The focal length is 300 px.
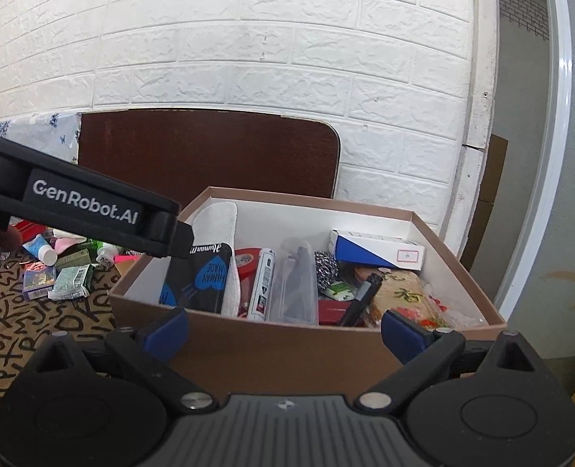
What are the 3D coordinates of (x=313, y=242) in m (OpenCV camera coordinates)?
(0.037, 0.012, 0.433)

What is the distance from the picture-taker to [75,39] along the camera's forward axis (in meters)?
0.429

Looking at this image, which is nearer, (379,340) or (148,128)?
(379,340)

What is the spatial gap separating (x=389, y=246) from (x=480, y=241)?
1174 millimetres

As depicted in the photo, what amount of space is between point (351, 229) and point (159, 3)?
0.527 metres

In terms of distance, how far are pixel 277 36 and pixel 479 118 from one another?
1.133 feet

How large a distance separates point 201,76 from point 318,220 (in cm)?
30.9

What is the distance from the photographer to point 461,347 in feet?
0.255

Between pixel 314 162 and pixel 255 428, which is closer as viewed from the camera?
pixel 255 428

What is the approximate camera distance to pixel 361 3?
374mm

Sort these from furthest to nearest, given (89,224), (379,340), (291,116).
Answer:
(291,116)
(379,340)
(89,224)

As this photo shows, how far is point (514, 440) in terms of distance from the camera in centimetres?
3.4

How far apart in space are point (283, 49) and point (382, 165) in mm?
245

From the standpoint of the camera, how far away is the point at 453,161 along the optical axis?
1.440 feet

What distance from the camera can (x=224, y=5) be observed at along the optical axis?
0.398 metres

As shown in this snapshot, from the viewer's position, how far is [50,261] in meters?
0.357

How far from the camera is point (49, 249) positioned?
35.5cm

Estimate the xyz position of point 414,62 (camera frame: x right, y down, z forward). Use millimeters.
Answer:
(200, -272, 397)

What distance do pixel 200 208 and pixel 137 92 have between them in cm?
29.0

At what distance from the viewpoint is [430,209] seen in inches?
18.57

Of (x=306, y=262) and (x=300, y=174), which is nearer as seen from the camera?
(x=306, y=262)

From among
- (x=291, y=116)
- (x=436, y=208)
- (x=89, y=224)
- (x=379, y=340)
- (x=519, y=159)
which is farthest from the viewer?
(x=519, y=159)

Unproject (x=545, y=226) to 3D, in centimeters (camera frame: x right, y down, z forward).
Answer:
(46.7, -1.7, 40.2)
